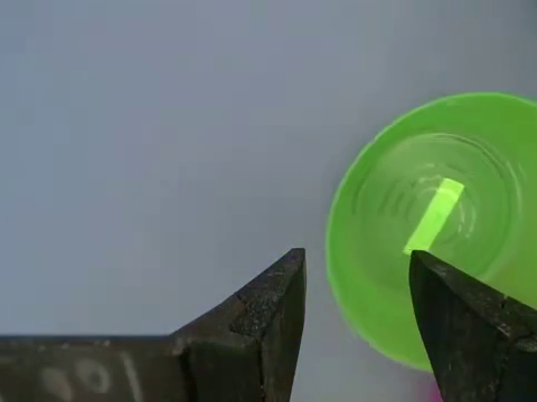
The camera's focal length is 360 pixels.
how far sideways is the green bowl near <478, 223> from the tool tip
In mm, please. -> 66 right
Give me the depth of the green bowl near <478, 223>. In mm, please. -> 178
